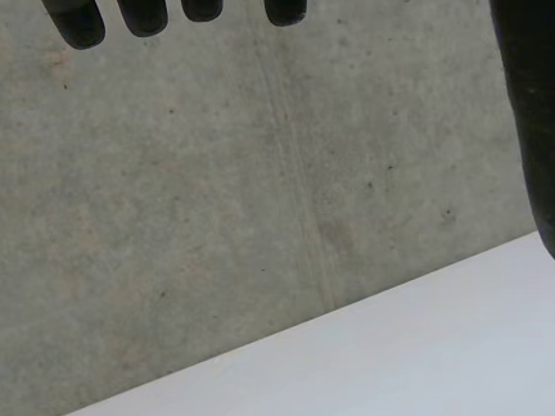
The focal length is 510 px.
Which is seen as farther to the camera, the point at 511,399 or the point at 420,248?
the point at 420,248

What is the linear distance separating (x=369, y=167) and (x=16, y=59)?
459 mm

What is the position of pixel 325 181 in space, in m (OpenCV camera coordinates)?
(0.066, -0.037, 0.688)

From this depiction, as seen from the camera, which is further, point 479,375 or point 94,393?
point 94,393

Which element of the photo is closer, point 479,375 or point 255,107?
point 479,375

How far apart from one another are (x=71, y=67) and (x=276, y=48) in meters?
0.251

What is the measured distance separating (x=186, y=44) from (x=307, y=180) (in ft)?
0.768

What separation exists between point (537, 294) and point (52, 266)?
1.910 feet

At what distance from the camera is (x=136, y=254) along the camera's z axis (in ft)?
2.072

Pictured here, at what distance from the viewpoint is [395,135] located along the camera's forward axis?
708 mm

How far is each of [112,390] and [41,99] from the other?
0.362 meters

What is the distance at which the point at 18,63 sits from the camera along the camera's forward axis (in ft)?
1.871

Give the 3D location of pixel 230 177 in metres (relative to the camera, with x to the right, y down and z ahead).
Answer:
(-0.060, -0.040, 0.651)

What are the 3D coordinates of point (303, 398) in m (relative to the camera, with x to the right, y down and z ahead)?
(0.027, 0.193, 0.523)

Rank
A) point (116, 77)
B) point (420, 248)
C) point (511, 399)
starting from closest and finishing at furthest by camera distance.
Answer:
1. point (511, 399)
2. point (116, 77)
3. point (420, 248)

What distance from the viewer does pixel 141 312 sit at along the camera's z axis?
0.641 m

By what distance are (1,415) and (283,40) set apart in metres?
0.567

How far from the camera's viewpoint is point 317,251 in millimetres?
696

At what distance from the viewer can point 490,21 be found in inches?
28.79

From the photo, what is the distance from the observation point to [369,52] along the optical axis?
683 millimetres

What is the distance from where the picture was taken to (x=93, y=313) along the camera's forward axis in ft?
2.054

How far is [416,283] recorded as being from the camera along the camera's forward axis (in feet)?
2.360

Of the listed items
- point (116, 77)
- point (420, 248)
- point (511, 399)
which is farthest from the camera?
point (420, 248)
